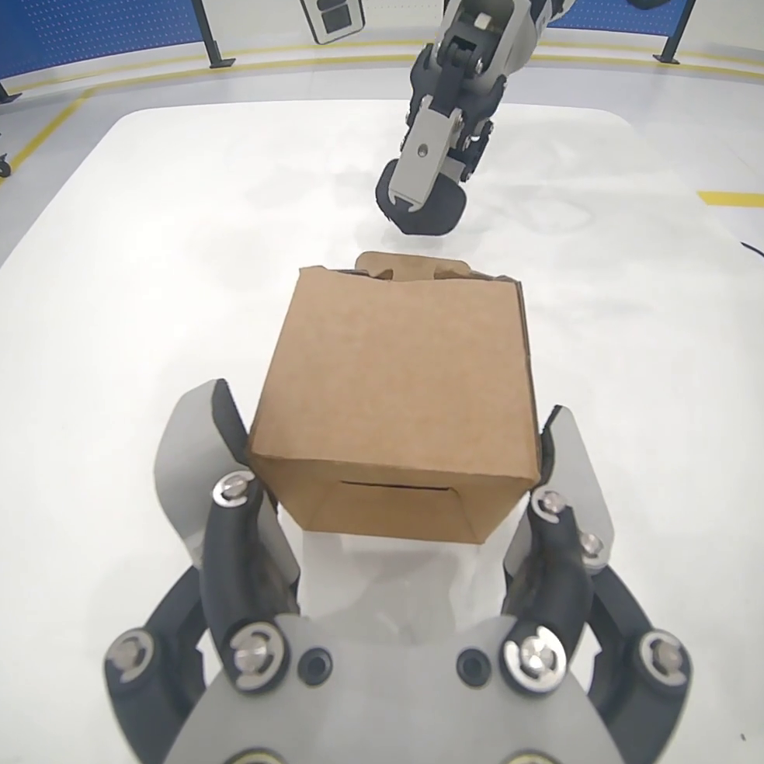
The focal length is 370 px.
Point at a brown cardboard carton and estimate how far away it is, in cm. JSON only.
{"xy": [393, 393], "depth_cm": 10.3}
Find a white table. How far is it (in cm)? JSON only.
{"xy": [119, 300], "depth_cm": 24.1}
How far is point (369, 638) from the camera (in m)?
0.145
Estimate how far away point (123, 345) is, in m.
0.221
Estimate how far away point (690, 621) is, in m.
0.149
